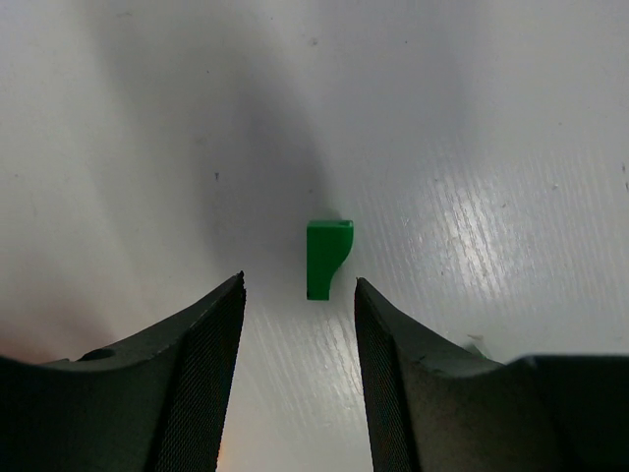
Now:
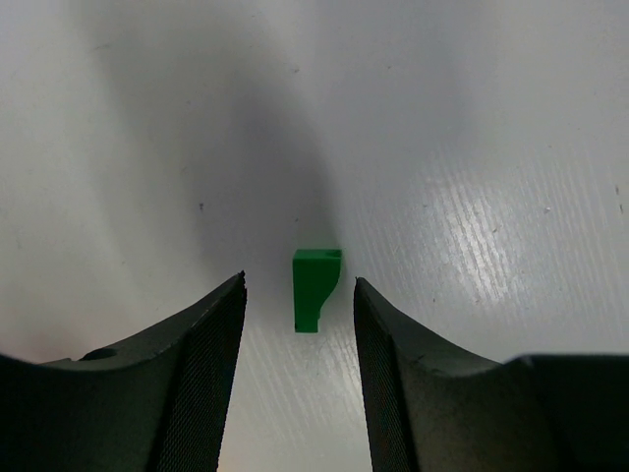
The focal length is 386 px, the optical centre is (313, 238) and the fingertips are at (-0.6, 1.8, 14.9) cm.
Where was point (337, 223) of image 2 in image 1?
[347, 198]
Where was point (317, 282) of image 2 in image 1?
[330, 250]
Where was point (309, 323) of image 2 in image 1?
[320, 291]
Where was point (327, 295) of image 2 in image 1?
[339, 264]
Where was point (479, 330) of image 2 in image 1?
[485, 304]
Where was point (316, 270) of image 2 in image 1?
[329, 239]
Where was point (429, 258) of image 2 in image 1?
[439, 231]
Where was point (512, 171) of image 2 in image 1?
[521, 148]
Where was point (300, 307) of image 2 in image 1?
[312, 275]
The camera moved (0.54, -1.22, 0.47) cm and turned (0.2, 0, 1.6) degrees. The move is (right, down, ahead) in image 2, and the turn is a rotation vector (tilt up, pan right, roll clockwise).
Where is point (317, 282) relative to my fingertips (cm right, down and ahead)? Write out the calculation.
Match in image 1: (330, 250)
Lens distortion: small
Without the rotation = (330, 250) rotated by (-0.2, 0, -1.6) degrees = (330, 251)
Parallax in y = 251 − 282 = -31 px
Pixels from centre = 251 − 238 = 13 px
Depth = (focal length × move down − pixels from centre × move ahead) ÷ parallax = (386 × (-1.22) − 13 × 0.47) ÷ (-31) = (-470.92 − 6.11) ÷ (-31) = -477.03 ÷ (-31) = 15.4 cm
Right of the camera = (x − centre x) × depth ÷ focal length = (317 − 313) × 15.4 ÷ 386 = 0.2 cm
Down from the camera = (y − centre y) × depth ÷ focal length = (282 − 238) × 15.4 ÷ 386 = 1.8 cm
From the fingertips = (right, down, depth) − fingertips = (0.2, 1.8, 15.4) − (-0.6, 1.8, 14.9) = (0.8, 0.0, 0.5) cm
Between the fingers? yes
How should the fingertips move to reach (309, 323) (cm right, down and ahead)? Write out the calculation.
Match in image 1: (320, 291)
Lens distortion: small
Without the rotation = (320, 291) rotated by (-0.2, 0, -1.6) degrees = (322, 292)
Parallax in y = 292 − 323 = -31 px
Pixels from centre = 292 − 238 = 54 px
Depth = (focal length × move down − pixels from centre × move ahead) ÷ parallax = (386 × (-1.22) − 54 × 0.47) ÷ (-31) = (-470.92 − 25.38) ÷ (-31) = -496.3 ÷ (-31) = 16.0 cm
Right of the camera = (x − centre x) × depth ÷ focal length = (309 − 313) × 16.0 ÷ 386 = -0.2 cm
Down from the camera = (y − centre y) × depth ÷ focal length = (323 − 238) × 16.0 ÷ 386 = 3.5 cm
From the fingertips = (right, down, depth) − fingertips = (-0.2, 3.5, 16.0) − (-0.6, 1.8, 14.9) = (0.4, 1.7, 1.1) cm
Between the fingers? no
